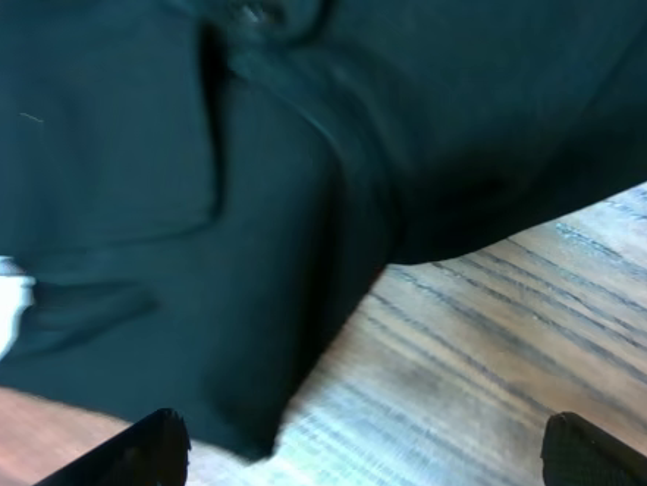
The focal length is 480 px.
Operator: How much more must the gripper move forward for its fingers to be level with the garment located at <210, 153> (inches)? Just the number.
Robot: 2.5
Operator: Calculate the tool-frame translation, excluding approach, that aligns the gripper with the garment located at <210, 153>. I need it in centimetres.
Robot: left: 4.4 and up: 4.3
